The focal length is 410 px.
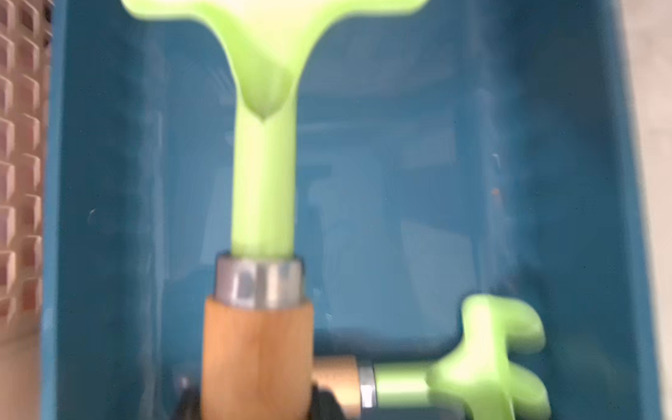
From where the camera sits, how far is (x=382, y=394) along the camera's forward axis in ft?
0.754

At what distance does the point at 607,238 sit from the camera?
19.2 centimetres

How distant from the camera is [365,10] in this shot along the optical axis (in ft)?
0.304

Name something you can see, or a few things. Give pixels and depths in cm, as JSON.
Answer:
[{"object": "storage box", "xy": [438, 141], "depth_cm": 24.8}]

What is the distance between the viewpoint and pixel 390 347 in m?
0.243

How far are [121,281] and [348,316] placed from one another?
0.422 ft

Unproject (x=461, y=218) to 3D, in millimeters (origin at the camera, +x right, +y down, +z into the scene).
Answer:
(66, 4, 248)

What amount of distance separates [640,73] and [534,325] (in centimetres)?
15.1

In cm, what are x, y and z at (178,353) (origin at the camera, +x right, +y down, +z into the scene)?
(-9.3, 7.8, 23.2)

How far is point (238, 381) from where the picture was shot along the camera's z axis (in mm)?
72

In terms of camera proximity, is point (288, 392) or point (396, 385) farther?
point (396, 385)

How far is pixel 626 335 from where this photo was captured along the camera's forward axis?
18.5cm

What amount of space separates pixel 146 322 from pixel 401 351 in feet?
0.477

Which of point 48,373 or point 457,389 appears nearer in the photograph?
point 48,373

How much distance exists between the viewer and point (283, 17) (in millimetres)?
86

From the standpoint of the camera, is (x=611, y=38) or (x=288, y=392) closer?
(x=288, y=392)

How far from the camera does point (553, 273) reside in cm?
22.5

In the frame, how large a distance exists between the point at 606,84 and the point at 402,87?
3.73 inches
